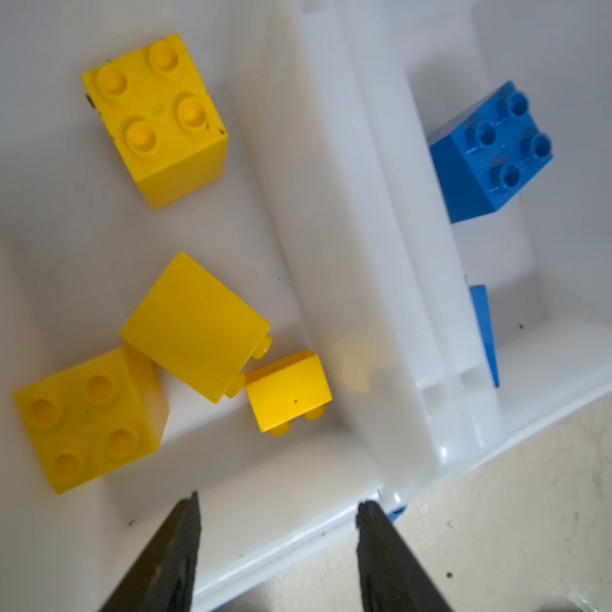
Input: I'm trying to figure out the layout here. Is the blue square lego at (488, 147) on the left or the right of the yellow brick at (191, 326) in the photo?
Output: Right
Input: in this photo, which way does the blue square lego at (488, 147) have to slide to end up at the small yellow lego at (148, 93): right or left?
Output: Left
Input: quick one: in the image, would the blue square lego at (488, 147) go down or up to get to the yellow brick at (191, 326)?
Output: Down
Input: Vertically in the frame, which direction is the yellow brick at (191, 326) from the small yellow lego at (148, 93): down or up?
Output: Down
Input: Is the yellow brick at (191, 326) too wide for the jaws at an opening of 80 mm? Yes or no?
Output: No
